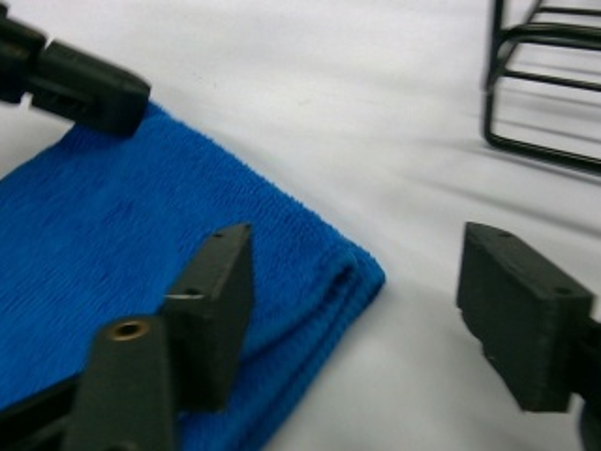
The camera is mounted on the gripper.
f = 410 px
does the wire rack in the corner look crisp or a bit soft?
a bit soft
Please compute the straight-line distance between the point at 92,245 and the surface at 245,123.
approx. 3.4 inches
Work out how far the surface at 350,94 is from the camera's viewpoint.
approx. 7.5 inches
Depth of the point at 92,245 from the viewer?
approx. 6.4 inches
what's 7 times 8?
56
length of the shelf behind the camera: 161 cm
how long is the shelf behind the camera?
161 cm
Compute the depth of the surface at 245,123 in camera coordinates.
approx. 7.9 inches
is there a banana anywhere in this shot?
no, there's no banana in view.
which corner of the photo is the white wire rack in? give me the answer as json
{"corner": "top right", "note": "the wire rack is black, not white"}
